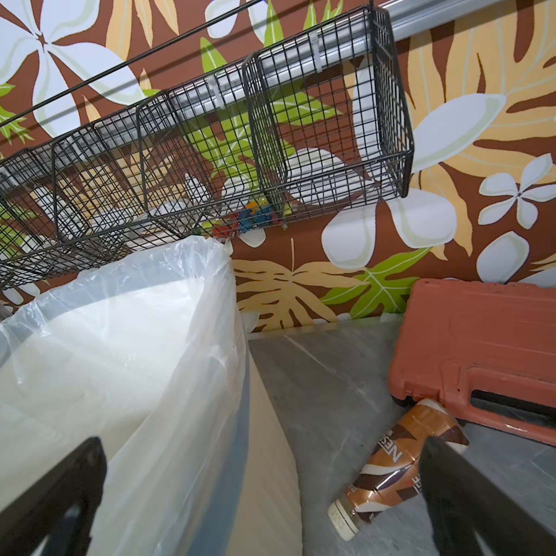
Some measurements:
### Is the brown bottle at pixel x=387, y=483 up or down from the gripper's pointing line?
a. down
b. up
a.

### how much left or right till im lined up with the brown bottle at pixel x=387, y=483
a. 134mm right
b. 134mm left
a.

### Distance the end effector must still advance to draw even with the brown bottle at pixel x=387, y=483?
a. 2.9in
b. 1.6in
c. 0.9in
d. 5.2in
d.

